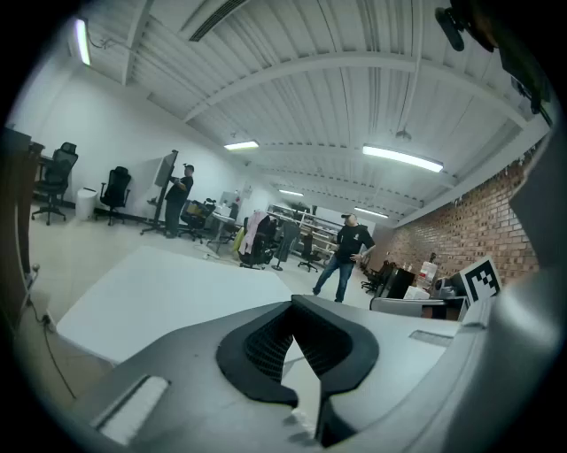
### Out of the tabletop at (167, 287) and point (198, 245), which one is the farther away?
point (198, 245)

### Say how much deeper point (280, 157) sits than point (314, 140). (Unit: m)
1.17

### Does the camera see point (194, 148) at a greater distance than point (225, 117)? (yes/no)
yes

### Determine whether point (274, 274) or point (267, 145) is closer to the camera.
point (274, 274)

